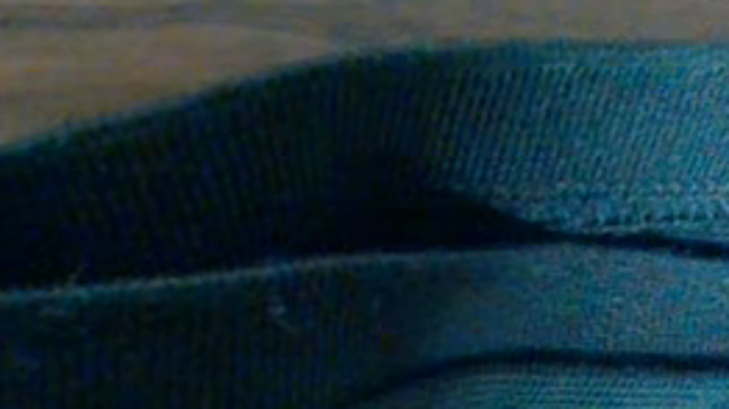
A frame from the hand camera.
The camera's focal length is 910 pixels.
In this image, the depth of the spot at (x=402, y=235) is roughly 9.3 cm.
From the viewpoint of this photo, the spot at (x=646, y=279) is 10.0 cm away.
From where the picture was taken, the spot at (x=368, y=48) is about 9.4 cm away.
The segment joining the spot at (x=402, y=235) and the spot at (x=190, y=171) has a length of 2.3 cm.
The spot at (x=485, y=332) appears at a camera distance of 9.4 cm.
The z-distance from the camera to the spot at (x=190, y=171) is 8.5 cm.
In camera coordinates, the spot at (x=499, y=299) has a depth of 9.4 cm.
